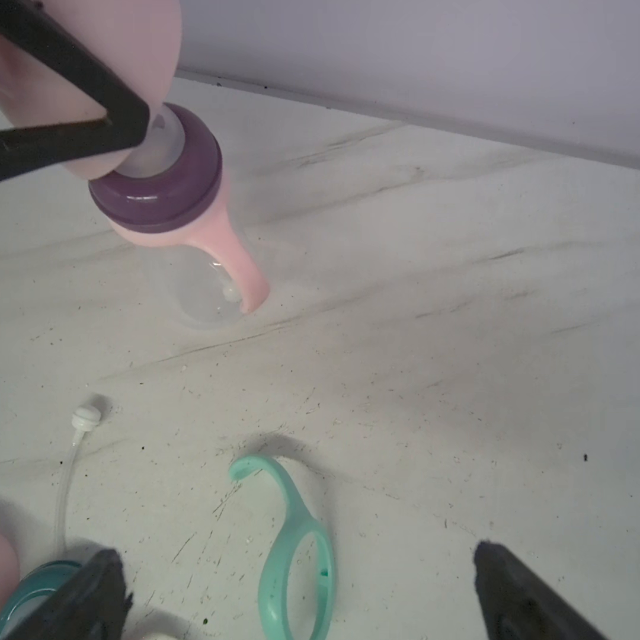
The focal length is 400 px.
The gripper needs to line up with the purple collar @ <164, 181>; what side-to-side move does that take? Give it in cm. 6.4 cm left.
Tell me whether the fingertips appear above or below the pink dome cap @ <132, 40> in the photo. Below.
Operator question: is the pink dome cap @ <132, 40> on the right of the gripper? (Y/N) N.
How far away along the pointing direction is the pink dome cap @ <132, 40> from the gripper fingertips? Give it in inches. 4.3 in.
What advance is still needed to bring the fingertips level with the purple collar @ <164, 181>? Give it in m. 0.135 m.
